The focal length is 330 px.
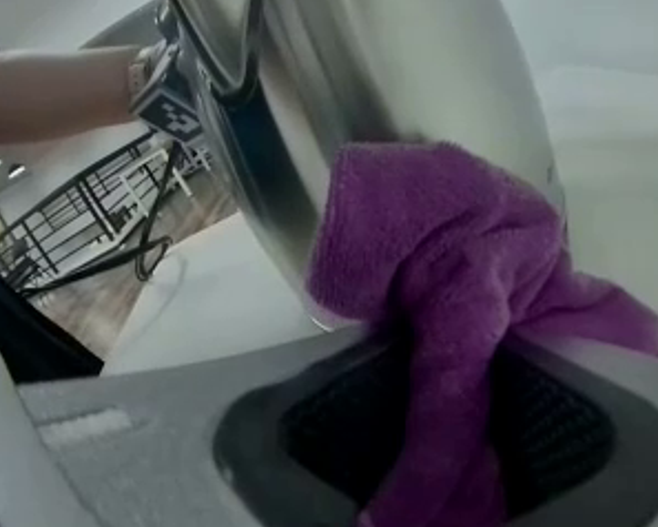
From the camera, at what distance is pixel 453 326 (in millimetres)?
93

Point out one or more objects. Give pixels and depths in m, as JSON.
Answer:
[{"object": "cloth", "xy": [441, 266], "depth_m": 0.095}]

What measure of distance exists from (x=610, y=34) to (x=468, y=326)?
1.299ft

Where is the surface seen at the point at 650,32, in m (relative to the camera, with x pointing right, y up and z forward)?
(0.306, 0.214, 0.168)

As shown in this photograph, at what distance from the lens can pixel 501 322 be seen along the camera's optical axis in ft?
0.299

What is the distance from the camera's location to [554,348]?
76 mm

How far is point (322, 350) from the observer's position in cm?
9.3

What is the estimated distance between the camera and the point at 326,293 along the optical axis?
0.354 feet

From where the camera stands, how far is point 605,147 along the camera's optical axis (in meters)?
0.182

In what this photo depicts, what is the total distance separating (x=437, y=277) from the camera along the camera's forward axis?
9.6cm

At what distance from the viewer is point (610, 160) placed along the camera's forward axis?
0.564 feet

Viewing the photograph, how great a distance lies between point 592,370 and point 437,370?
0.144 feet

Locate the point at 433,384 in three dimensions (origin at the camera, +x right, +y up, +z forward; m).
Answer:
(0.029, -0.037, 0.098)
